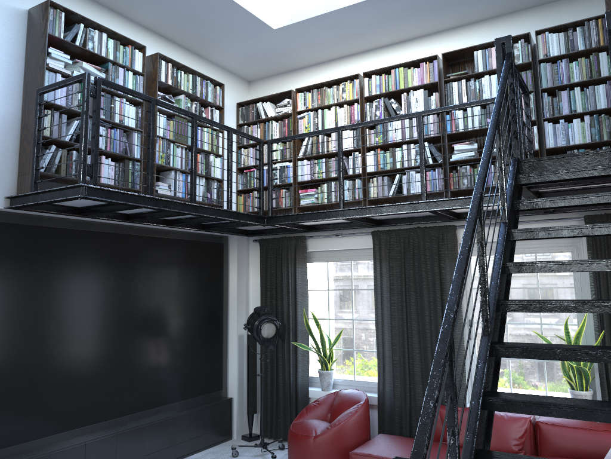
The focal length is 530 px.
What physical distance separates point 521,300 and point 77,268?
3.92 meters

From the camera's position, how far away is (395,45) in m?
6.08

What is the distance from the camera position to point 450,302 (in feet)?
5.97

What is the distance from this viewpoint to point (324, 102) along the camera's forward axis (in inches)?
244

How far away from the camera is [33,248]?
447 cm

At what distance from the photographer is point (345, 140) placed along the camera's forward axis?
19.6 ft

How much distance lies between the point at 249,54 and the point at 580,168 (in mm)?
4348

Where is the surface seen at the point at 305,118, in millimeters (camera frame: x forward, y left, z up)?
(6300, -4, 1073)

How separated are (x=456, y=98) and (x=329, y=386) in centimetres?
343

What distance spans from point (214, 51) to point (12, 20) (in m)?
2.31

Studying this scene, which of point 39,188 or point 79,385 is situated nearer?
point 39,188

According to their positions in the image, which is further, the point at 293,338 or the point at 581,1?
the point at 293,338

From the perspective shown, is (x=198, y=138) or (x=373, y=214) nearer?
(x=373, y=214)

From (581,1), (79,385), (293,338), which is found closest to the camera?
(79,385)

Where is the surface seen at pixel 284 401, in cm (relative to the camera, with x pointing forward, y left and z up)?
(618, 25, -225)

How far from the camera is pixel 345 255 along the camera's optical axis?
625 centimetres

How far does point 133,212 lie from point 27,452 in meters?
2.17

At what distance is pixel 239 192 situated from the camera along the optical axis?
6.73 metres

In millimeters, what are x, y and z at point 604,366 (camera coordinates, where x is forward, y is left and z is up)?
(4574, -2589, -1363)

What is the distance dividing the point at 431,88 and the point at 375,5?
1057 mm

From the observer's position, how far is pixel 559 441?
14.4ft

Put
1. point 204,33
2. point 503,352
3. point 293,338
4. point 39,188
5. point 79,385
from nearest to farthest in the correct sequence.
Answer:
point 503,352 < point 39,188 < point 79,385 < point 204,33 < point 293,338

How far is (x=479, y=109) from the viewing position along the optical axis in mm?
5218
